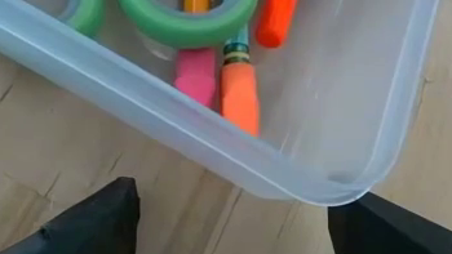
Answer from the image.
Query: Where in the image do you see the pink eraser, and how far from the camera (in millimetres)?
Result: column 195, row 75, 112 mm
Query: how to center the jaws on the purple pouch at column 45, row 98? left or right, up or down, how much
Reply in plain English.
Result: I can't spot any purple pouch.
